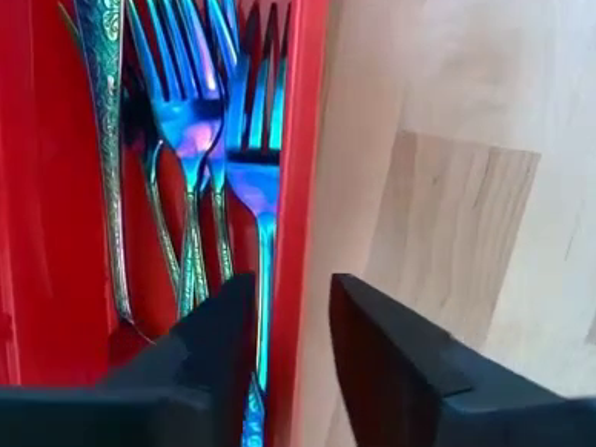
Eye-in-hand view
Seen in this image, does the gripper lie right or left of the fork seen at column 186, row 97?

Right

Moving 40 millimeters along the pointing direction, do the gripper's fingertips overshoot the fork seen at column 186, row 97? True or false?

False

